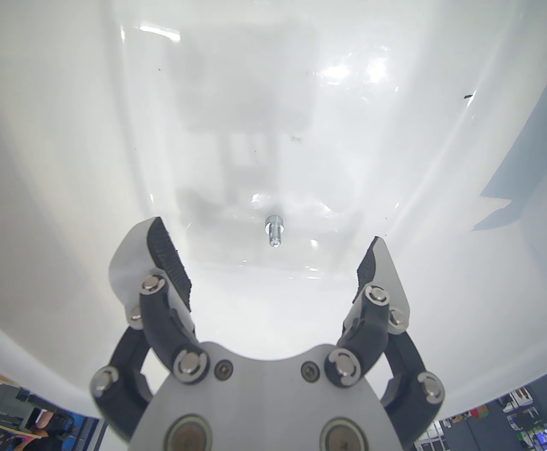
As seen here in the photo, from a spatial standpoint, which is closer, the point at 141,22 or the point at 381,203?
the point at 141,22

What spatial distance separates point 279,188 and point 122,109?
0.092 meters

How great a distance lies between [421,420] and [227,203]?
0.126 metres

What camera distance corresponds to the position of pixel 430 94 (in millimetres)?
94

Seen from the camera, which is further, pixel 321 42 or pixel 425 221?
pixel 425 221

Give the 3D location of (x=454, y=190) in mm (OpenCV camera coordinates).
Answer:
(120, -24, 124)

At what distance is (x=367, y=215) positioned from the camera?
0.137 metres

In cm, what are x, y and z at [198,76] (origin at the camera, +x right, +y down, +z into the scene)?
(-3.1, -7.0, 9.1)

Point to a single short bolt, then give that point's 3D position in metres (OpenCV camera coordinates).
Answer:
[273,231], at (0.005, 0.002, 0.133)

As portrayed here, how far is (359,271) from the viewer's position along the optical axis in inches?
4.31

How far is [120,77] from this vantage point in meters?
0.091

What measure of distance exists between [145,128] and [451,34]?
15.3 centimetres

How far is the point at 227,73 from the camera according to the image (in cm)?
9.1

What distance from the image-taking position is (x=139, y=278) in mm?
83

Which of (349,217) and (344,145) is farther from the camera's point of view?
(349,217)

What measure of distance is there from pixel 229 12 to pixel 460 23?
0.101 meters

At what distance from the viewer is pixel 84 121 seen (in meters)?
0.102

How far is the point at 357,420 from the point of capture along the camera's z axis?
47mm
